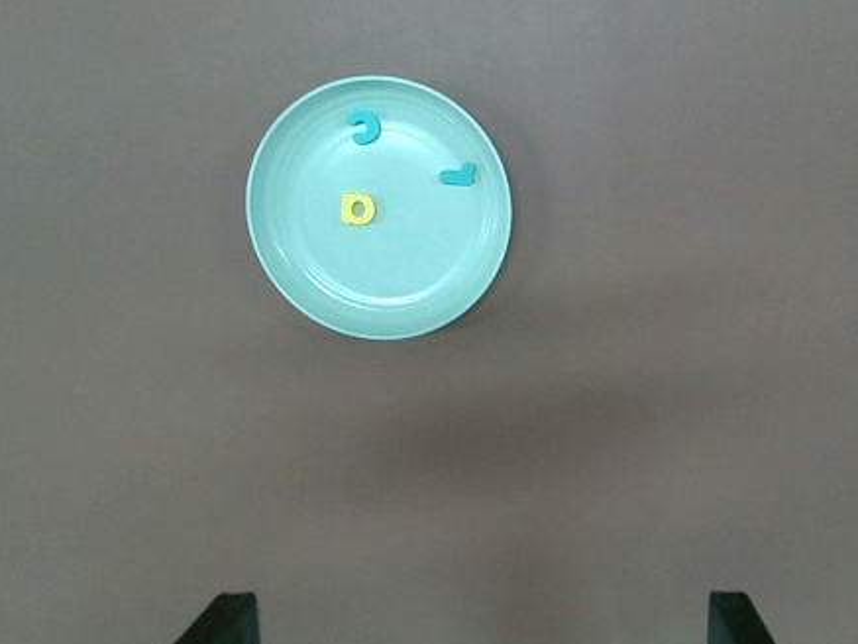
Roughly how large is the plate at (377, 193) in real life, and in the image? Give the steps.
True size ~ 19.7 cm
Edges: (248, 208), (511, 208)
Apparent size = 511 - 248 = 263 px
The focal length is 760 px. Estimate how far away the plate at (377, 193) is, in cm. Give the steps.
Depth = focal length * true size / apparent size = 760 * 19.7 / 263 = 56.9 cm
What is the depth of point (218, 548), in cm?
65.6
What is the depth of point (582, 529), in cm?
67.0
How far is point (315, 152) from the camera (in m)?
0.58
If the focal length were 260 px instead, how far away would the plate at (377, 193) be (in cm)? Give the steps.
Depth = focal length * true size / apparent size = 260 * 19.7 / 263 = 19.5 cm
